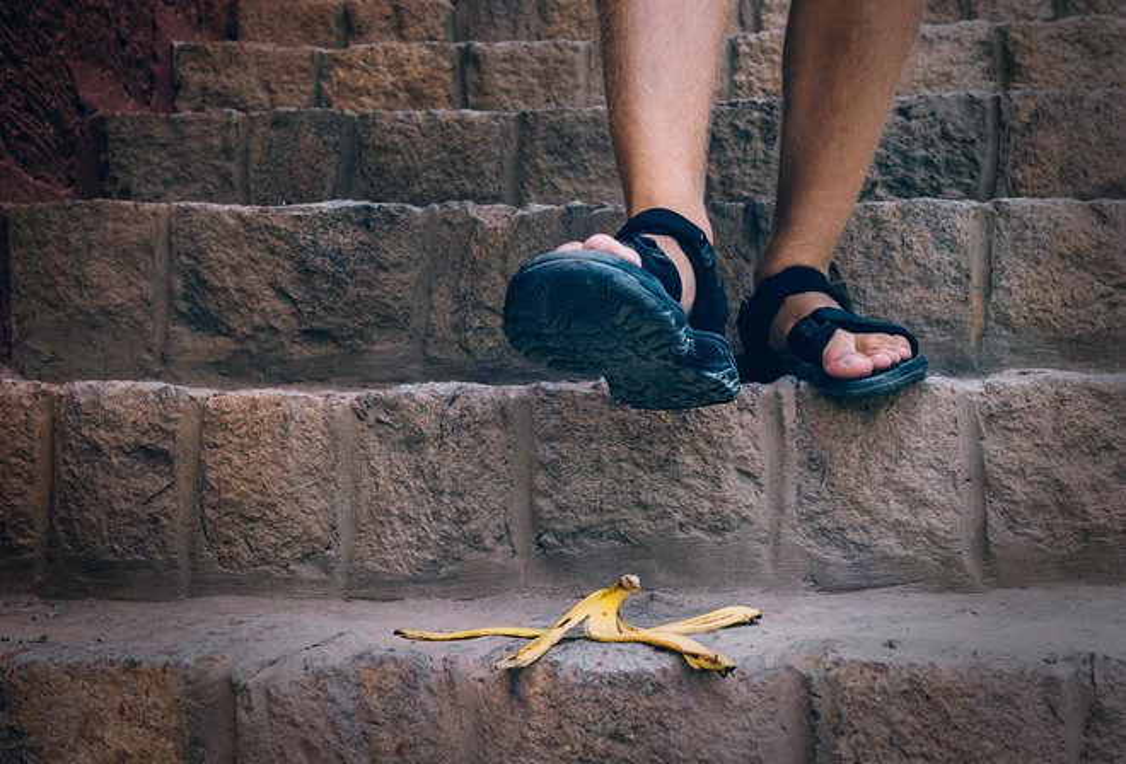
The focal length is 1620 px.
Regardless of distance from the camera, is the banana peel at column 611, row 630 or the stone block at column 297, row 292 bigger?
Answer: That would be the banana peel.
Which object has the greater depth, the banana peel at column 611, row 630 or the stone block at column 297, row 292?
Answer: Looks like the stone block.
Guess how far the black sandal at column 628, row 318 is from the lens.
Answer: The black sandal at column 628, row 318 sits about 123 centimeters away.
